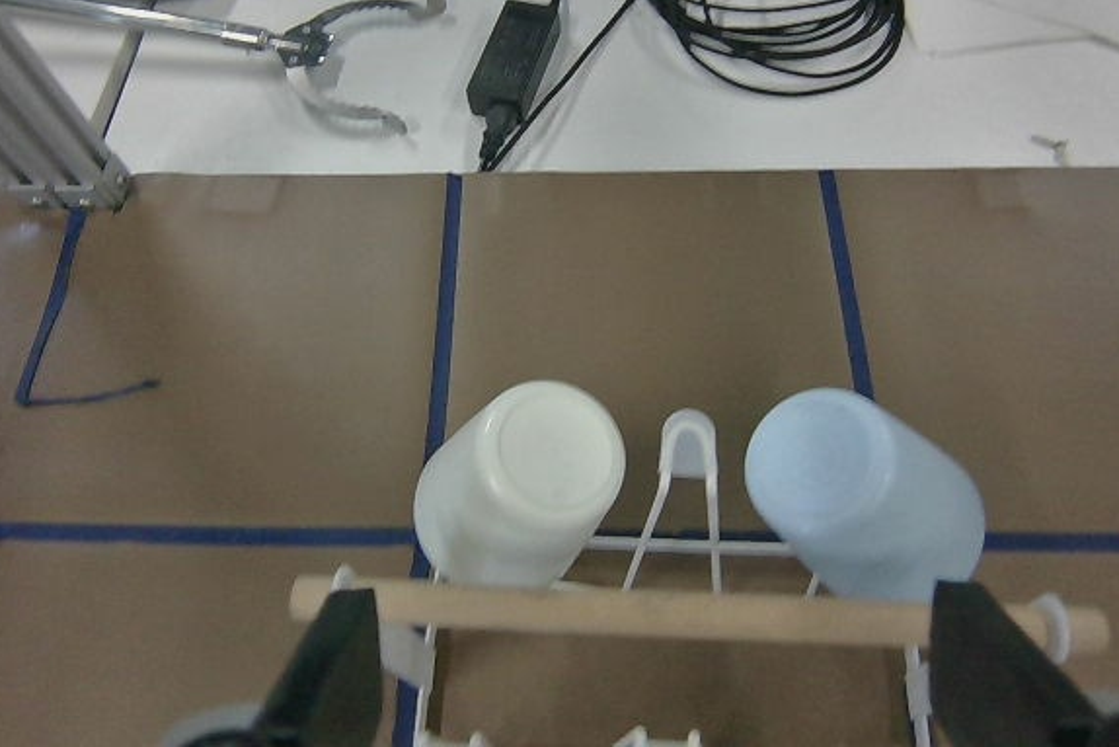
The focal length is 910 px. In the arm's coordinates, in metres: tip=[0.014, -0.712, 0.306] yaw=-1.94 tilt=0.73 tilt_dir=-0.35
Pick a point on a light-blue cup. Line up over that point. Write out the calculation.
Light-blue cup: at (876, 508)
Going straight down, the gripper lands: below the image
Gap right in the image ≈ 0.089 m
Gap up in the image ≈ 0.075 m
Image right, in the arm's axes = (cos(yaw), sin(yaw)) = (cos(-1.94), sin(-1.94)) = (-0.361, -0.933)
Image up, in the arm's axes = (-sin(yaw), cos(yaw)) = (0.933, -0.361)
Move = gap right × image right + gap up × image up = 0.089 × (-0.361, -0.933) + 0.075 × (0.933, -0.361) = (0.038, -0.110) m
New position = tip + move = (0.014, -0.712) + (0.038, -0.110) = (0.052, -0.822) m
Length of the move = √(0.038² + (-0.110)²) = 0.116 m
Lined up before moving (within 0.02 m)? 0.116 ≥ 0.02, so no
